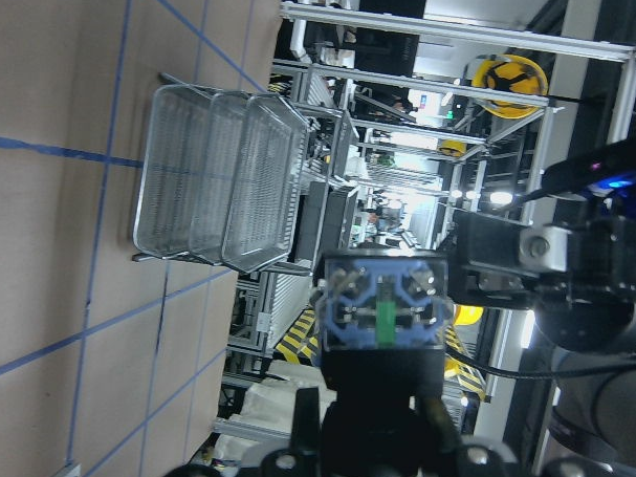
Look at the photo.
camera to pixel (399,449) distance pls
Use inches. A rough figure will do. 5 inches.
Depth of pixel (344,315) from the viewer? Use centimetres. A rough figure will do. 13 centimetres.
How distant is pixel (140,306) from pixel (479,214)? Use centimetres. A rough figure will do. 74 centimetres.
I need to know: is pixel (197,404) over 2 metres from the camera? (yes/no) No.
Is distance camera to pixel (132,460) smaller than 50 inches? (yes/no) Yes.
